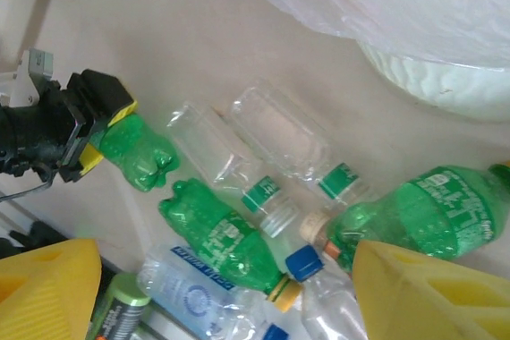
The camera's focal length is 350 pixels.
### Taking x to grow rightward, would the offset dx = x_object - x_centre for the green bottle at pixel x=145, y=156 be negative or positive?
Negative.

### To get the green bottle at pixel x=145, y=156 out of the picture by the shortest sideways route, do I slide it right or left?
Left.

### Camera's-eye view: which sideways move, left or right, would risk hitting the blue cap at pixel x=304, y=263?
Right.

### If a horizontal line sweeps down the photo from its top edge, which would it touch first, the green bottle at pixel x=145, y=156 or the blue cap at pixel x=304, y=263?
The green bottle.

